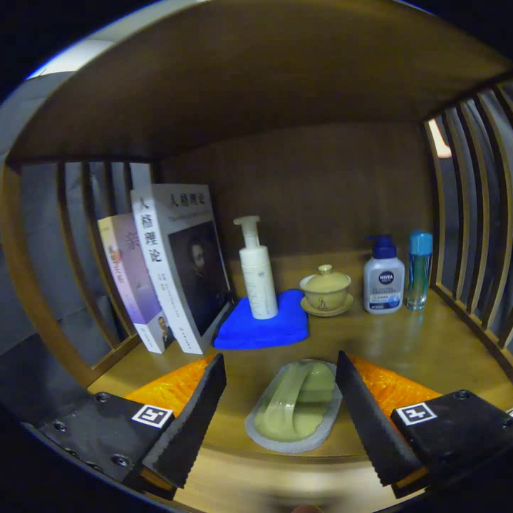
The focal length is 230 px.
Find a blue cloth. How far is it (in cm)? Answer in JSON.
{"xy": [245, 333], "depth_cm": 31.4}
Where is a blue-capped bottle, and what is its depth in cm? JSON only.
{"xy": [384, 268], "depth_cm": 31.3}
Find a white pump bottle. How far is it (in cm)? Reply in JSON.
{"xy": [254, 254], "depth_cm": 33.5}
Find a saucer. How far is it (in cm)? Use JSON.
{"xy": [311, 311], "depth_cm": 35.9}
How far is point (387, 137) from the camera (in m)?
0.321
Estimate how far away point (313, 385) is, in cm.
17.6
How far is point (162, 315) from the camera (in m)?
0.319
